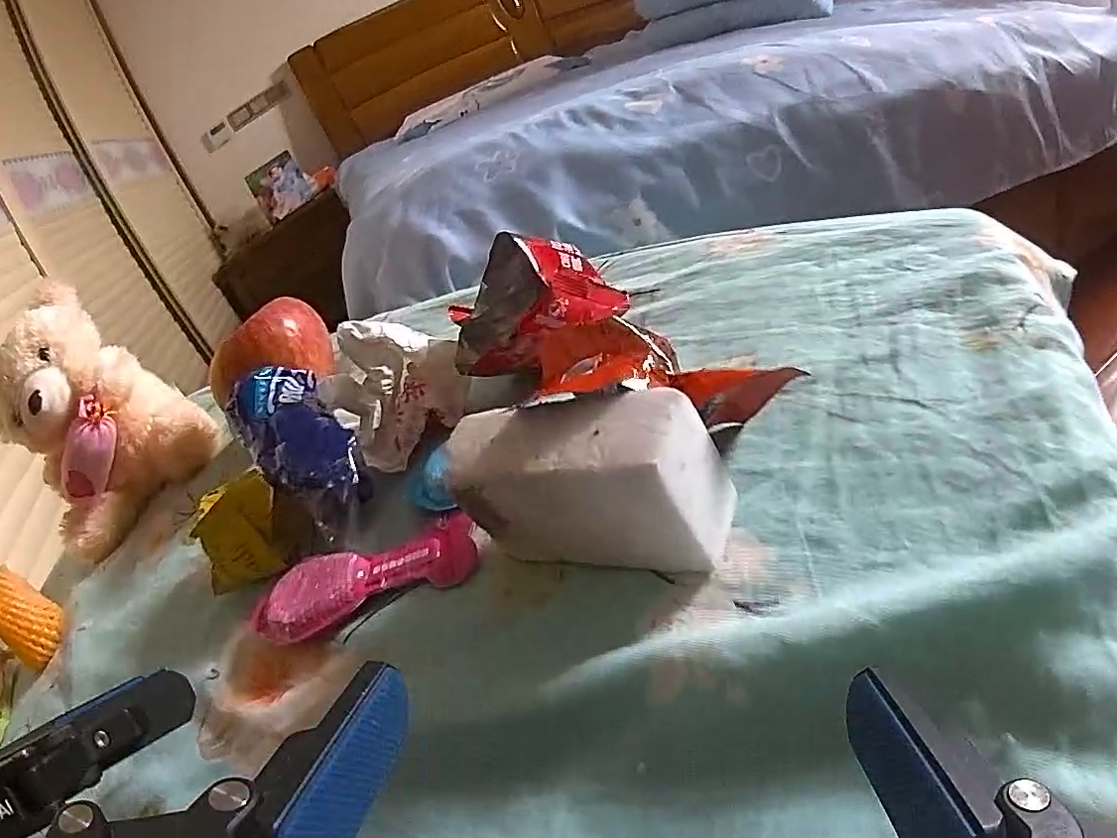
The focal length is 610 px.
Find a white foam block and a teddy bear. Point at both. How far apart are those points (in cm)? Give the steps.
White foam block: at (617, 480), depth ≈ 14.7 cm
Teddy bear: at (115, 431), depth ≈ 35.4 cm
Offset in the image plane ≈ 39.7 cm
Depth offset = 35.4 - 14.7 = 20.7 cm
Straight-line distance = √(offset in the image plane² + depth offset²) = √(39.7² + 20.7²) = 44.8 cm
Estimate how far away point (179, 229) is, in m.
1.56
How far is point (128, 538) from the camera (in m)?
0.38
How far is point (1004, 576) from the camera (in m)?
0.13
